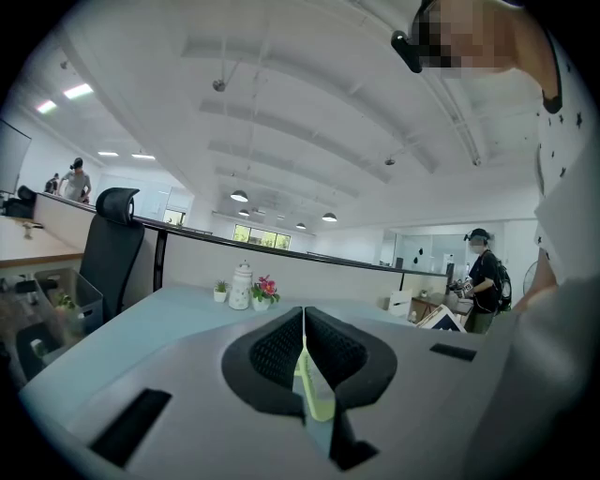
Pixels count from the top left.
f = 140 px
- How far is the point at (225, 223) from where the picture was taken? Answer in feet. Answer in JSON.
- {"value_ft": 18.1}
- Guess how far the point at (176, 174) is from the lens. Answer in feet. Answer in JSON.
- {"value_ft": 8.2}
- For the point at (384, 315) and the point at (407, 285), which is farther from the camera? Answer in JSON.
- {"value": "point at (407, 285)"}
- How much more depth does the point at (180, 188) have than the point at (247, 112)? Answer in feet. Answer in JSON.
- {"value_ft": 4.3}
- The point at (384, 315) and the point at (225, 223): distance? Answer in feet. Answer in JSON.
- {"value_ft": 20.2}
